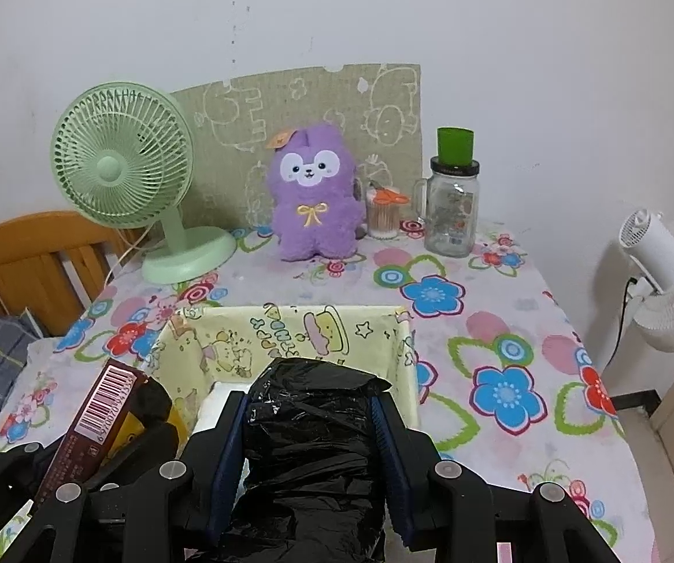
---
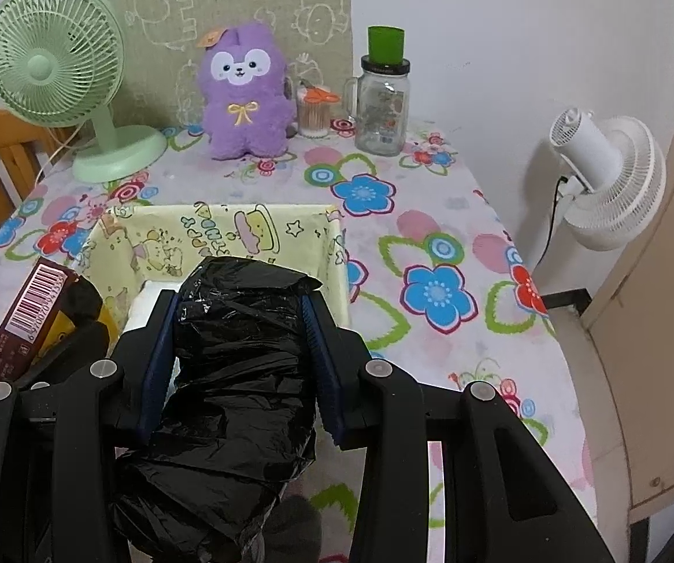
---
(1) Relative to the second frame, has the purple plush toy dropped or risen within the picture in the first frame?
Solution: dropped
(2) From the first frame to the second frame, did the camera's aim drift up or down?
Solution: down
